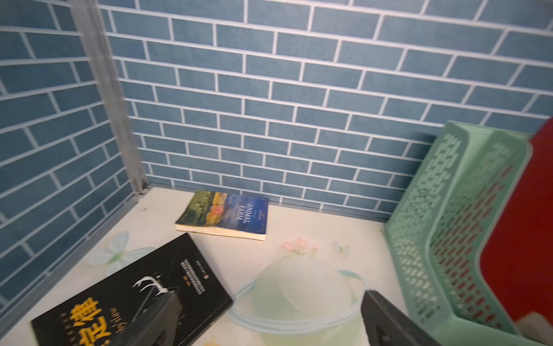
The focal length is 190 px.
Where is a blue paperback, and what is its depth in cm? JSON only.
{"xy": [225, 214], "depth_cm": 48.8}
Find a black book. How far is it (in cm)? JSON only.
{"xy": [119, 300], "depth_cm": 28.1}
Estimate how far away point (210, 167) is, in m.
0.542
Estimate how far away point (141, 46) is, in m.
0.406
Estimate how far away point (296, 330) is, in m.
0.321
